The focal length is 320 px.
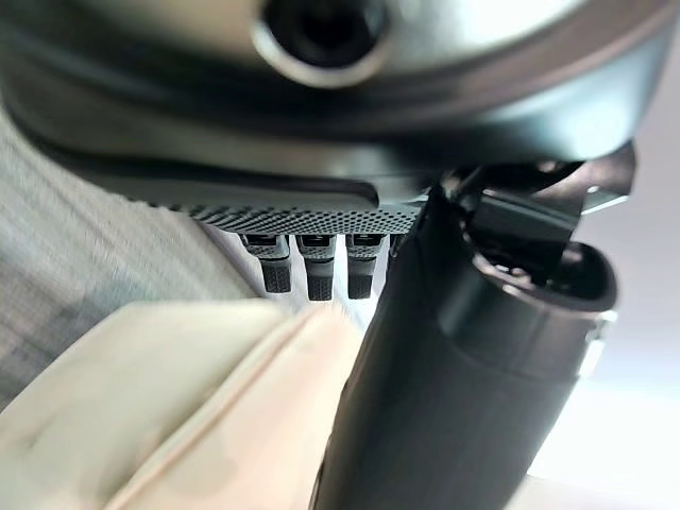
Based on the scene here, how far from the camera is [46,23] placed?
0.04 m

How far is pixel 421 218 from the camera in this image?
0.07 meters

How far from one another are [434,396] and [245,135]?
0.06m

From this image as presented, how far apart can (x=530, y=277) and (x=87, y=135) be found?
0.08 m

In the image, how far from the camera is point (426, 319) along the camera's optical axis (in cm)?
6.1

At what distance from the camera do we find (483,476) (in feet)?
0.22

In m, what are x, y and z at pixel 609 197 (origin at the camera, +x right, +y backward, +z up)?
(0.053, -0.068, 0.015)

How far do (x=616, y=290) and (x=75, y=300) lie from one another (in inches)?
26.07

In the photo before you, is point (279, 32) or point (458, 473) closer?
point (279, 32)

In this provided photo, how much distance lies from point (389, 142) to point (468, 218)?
0.87 inches

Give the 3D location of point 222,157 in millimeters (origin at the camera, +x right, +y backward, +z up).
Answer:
(-22, -52, 18)

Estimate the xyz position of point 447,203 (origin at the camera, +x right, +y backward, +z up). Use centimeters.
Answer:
(1.8, -6.3, 1.2)

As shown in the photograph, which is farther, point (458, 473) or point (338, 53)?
point (458, 473)

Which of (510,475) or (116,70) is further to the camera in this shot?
(510,475)

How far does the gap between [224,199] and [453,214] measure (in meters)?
0.04

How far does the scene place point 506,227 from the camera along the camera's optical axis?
0.202 feet

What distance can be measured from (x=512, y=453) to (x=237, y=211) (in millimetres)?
79

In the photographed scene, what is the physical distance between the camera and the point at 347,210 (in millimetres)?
76

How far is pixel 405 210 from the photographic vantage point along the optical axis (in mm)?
87

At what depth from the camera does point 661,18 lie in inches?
1.55

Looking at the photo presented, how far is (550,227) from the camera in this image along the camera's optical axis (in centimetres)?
6.0
